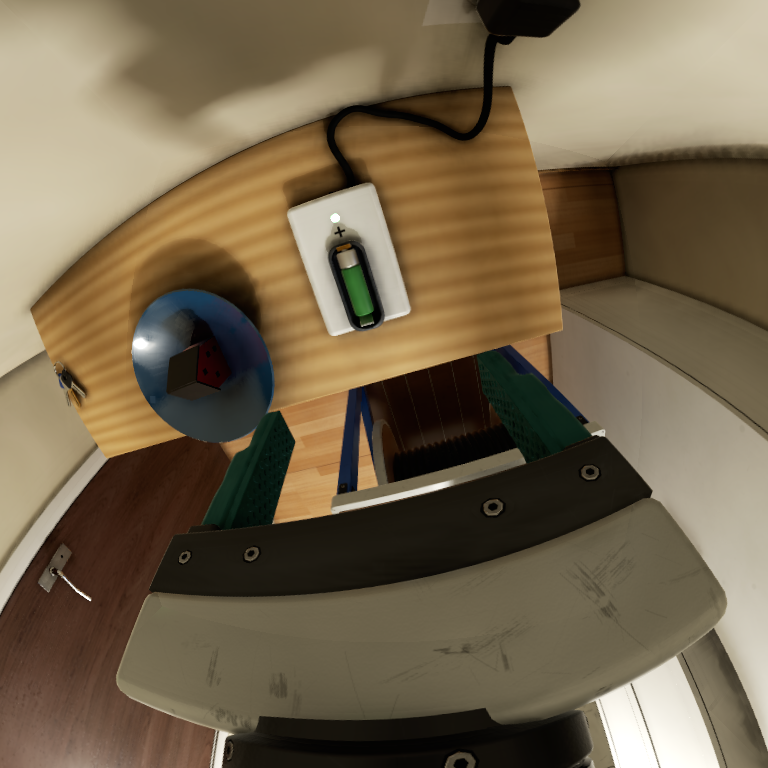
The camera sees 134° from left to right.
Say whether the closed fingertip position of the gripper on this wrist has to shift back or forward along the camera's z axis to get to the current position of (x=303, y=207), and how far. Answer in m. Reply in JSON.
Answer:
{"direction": "forward", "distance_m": 0.063}

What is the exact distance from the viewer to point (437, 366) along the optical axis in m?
1.175

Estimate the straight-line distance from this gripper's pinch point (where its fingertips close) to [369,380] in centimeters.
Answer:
15.4

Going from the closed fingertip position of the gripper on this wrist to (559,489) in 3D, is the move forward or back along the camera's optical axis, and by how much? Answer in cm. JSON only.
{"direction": "back", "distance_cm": 9.9}

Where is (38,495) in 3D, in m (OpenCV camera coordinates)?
(-0.906, 0.293, 0.481)

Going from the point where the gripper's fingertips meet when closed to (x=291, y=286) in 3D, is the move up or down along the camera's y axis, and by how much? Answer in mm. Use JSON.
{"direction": "up", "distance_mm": 91}

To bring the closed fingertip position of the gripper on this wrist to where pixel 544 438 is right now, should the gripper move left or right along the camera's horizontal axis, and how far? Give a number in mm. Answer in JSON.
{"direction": "right", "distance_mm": 47}

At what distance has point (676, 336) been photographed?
0.641 metres

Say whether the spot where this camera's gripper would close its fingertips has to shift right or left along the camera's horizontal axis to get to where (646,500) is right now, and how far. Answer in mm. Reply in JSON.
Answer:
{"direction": "right", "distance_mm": 48}

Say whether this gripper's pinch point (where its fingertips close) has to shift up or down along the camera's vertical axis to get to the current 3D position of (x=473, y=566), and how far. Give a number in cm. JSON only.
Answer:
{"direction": "down", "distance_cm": 2.2}

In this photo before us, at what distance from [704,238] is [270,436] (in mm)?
1319

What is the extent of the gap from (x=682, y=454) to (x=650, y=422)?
140 millimetres

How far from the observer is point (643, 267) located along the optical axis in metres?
1.024

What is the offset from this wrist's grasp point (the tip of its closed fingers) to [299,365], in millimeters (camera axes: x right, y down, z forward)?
(-76, -25, 144)

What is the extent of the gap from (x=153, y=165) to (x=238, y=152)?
0.257 ft

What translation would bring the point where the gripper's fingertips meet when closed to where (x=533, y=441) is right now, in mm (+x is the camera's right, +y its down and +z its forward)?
(47, 10, -61)

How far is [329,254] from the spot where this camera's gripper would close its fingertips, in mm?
131

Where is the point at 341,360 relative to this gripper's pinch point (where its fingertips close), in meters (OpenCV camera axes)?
(-0.037, -0.029, 0.143)

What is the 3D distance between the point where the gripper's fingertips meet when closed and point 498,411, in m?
0.054

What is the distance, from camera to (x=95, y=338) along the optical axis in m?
0.269
